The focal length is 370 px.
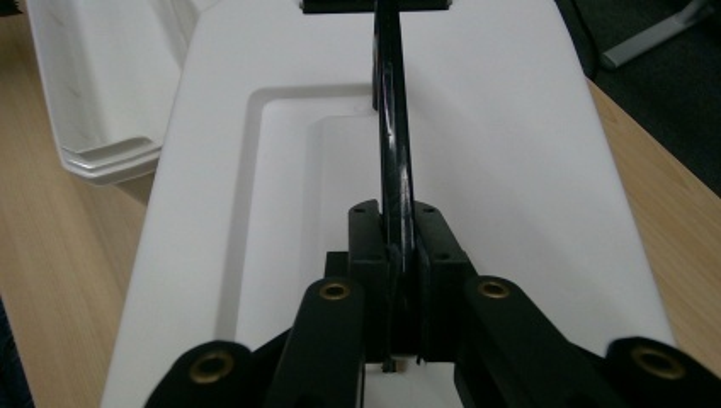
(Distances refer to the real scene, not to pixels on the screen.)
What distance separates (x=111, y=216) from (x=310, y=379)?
361 millimetres

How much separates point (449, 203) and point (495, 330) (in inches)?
4.31

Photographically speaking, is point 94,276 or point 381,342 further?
point 94,276

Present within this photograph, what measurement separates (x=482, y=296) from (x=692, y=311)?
0.365 meters

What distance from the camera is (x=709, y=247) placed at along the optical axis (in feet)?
1.096

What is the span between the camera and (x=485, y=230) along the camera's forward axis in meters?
0.160

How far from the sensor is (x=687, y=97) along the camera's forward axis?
1187 mm

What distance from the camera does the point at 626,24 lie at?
4.275ft

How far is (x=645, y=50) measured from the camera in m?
1.222

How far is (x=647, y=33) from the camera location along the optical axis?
1242mm

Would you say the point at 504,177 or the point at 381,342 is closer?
the point at 381,342

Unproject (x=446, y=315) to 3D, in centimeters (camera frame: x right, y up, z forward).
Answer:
(1.8, -2.3, 7.7)

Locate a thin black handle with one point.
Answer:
(391, 145)

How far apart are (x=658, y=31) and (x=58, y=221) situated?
5.563ft

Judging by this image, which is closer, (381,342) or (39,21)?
(381,342)

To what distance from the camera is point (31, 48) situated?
1.337 feet

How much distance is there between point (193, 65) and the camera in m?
0.202

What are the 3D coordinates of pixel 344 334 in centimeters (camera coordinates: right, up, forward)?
(-0.2, -2.1, 6.0)
